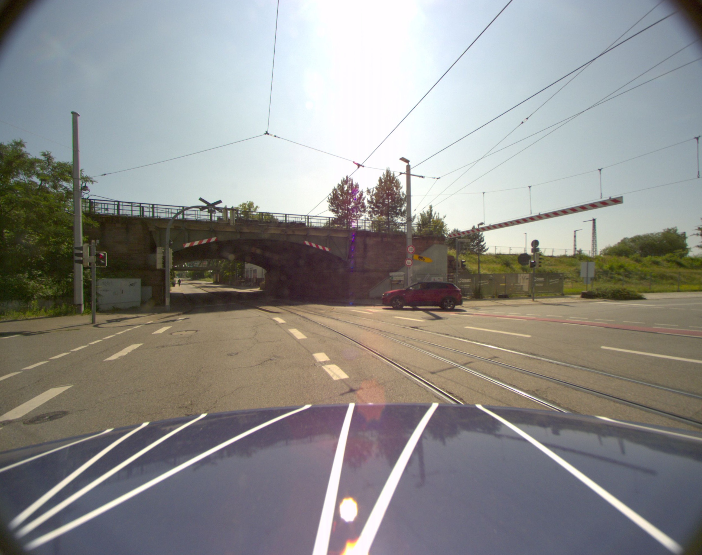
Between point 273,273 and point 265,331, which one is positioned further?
point 273,273

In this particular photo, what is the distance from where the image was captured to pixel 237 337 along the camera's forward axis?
7.57m

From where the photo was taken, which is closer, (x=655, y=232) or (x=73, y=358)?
(x=73, y=358)

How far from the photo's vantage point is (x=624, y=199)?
854 centimetres

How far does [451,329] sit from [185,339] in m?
8.36

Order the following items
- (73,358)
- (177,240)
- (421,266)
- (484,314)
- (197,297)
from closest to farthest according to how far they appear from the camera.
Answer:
(73,358) < (484,314) < (177,240) < (421,266) < (197,297)

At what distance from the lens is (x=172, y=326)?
10.2 meters

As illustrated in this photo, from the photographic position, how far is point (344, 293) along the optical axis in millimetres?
21835

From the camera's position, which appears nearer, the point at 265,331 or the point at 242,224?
the point at 265,331

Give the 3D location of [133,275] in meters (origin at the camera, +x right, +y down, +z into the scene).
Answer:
(-14.35, -0.34, 16.20)

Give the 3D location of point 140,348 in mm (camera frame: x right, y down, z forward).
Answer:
(-5697, 1827, 6645)

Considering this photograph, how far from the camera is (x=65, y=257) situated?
14.7m

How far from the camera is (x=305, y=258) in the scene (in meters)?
26.4

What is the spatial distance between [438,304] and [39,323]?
1748 centimetres

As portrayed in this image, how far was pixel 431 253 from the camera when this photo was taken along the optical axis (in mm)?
22896

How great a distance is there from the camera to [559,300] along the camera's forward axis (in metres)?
18.0

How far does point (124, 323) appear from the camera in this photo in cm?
1087

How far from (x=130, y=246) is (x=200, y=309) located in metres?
6.15

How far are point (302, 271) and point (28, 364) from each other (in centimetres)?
2336

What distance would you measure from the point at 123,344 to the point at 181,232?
13.0m

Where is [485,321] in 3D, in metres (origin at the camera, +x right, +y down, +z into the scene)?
(5.21, 1.61, 9.67)

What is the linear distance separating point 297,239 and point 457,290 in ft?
42.2

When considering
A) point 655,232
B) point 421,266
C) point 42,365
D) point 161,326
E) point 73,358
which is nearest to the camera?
point 42,365
